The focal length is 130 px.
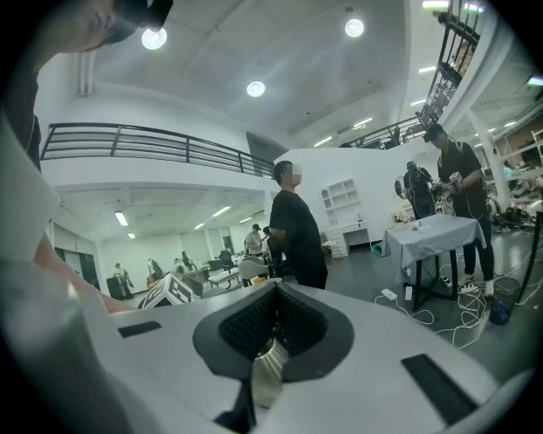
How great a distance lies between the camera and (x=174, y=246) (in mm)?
6114

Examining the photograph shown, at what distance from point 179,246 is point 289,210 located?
7523 millimetres

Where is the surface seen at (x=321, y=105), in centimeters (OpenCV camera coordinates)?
(243.6, -551.6, 510.2)

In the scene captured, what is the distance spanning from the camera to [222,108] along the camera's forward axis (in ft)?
13.196

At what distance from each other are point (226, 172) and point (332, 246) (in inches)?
139.89

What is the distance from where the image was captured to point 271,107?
15.512 ft

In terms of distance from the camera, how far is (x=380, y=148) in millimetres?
4383

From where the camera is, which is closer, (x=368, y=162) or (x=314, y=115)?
(x=368, y=162)

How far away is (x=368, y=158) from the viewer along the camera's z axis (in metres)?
3.202

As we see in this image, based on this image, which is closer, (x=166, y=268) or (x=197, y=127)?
(x=197, y=127)

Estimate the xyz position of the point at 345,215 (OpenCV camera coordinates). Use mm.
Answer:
(2189, -52, 3606)

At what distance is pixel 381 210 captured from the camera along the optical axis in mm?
3096

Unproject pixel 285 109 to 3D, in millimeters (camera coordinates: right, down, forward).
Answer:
(589, -4889, 5016)

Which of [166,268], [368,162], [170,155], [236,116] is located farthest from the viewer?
[166,268]

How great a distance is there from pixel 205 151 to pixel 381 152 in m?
5.193

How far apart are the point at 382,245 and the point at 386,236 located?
0.165 metres

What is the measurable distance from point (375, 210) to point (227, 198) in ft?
15.756

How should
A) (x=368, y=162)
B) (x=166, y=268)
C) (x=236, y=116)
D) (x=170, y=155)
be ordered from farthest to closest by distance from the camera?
(x=166, y=268), (x=236, y=116), (x=368, y=162), (x=170, y=155)

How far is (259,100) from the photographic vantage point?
424.0 cm

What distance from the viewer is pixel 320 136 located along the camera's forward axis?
7.548 m

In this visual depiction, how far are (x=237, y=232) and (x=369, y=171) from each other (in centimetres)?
767.1

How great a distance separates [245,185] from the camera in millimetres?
3730

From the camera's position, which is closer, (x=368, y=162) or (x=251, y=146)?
(x=368, y=162)
